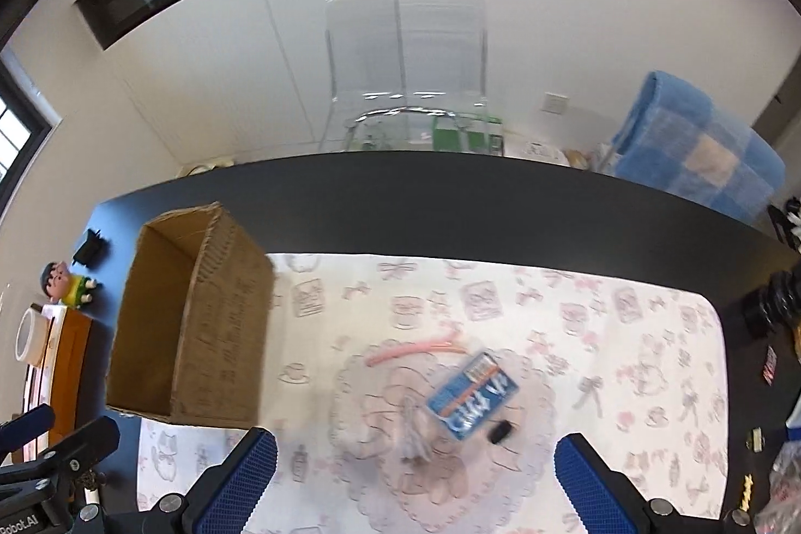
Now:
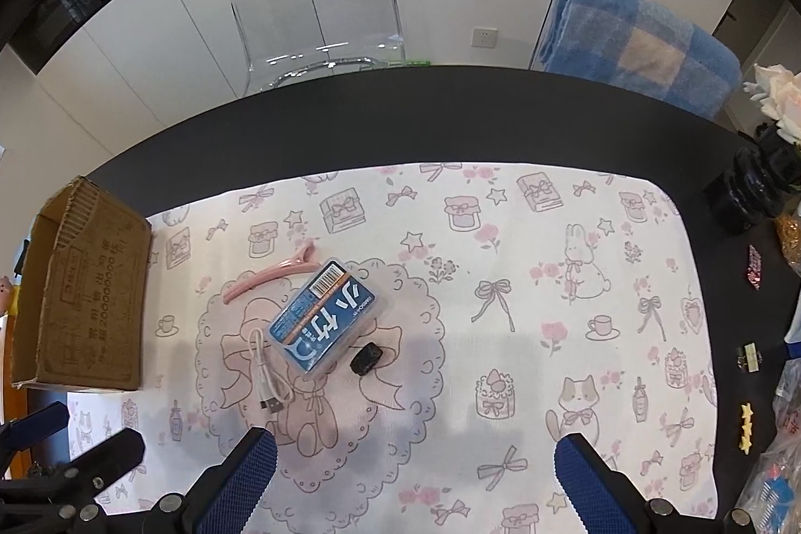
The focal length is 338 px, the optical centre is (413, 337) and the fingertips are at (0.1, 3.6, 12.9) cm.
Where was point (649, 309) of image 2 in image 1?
[689, 403]
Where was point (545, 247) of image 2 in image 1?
[627, 353]
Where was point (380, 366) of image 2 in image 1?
[508, 437]
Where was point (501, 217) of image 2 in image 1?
[600, 325]
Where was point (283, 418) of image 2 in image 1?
[419, 472]
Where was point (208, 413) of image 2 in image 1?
[340, 461]
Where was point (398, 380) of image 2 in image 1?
[518, 449]
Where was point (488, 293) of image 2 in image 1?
[587, 387]
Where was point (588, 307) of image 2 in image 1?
[650, 401]
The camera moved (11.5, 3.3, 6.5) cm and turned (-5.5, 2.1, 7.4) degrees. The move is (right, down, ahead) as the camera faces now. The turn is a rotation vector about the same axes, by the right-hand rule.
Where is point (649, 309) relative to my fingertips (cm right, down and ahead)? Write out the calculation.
Match in image 1: (689, 403)
Lens distortion: too large to triangulate
Depth ≈ 25.6 cm
Right of the camera ≈ 21.8 cm
Down from the camera ≈ -2.6 cm
Offset = (right, down, depth) − fingertips = (21.8, -2.6, 25.6) − (0.1, 3.6, 12.9) = (21.7, -6.2, 12.7) cm
Between the fingers? no
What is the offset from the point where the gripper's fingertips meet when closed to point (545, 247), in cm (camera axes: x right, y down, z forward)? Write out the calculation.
Match in image 1: (627, 353)
Lens distortion: too large to triangulate
Depth ≈ 26.9 cm
Right of the camera ≈ 11.4 cm
Down from the camera ≈ -7.8 cm
Offset = (right, down, depth) − fingertips = (11.4, -7.8, 26.9) − (0.1, 3.6, 12.9) = (11.3, -11.4, 14.0) cm
Between the fingers? no
